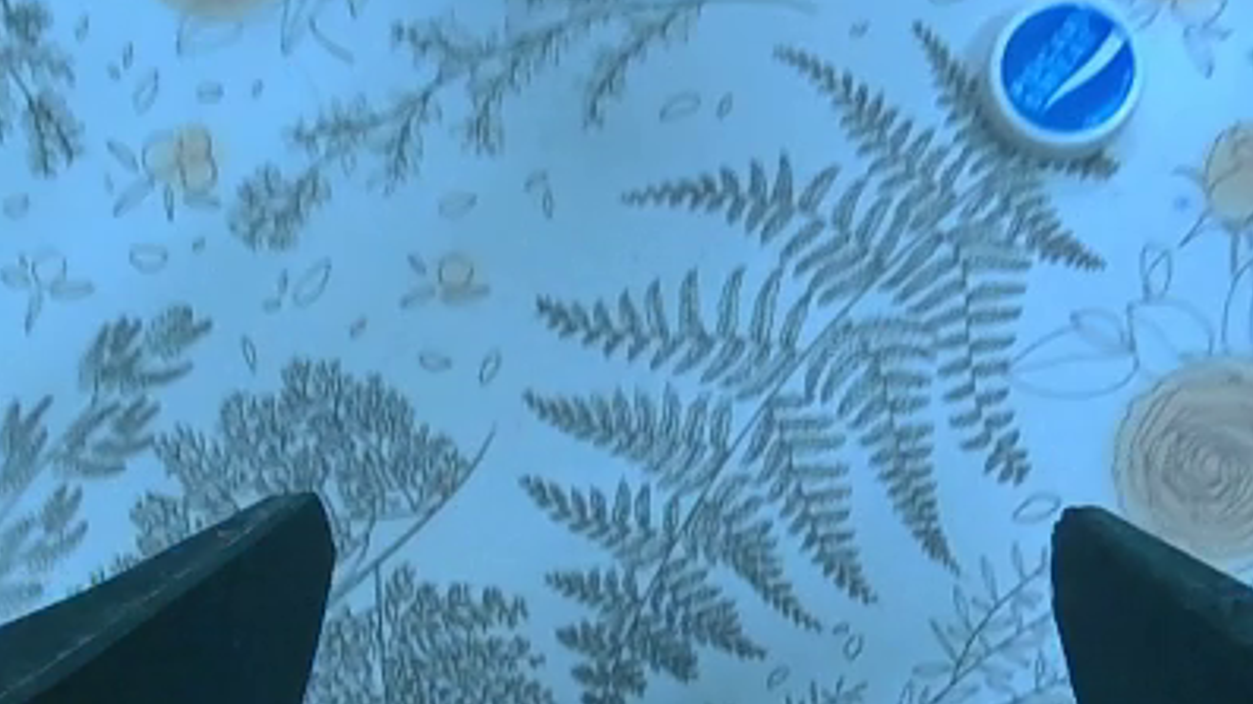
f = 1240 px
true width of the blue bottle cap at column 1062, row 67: 1.1 inches
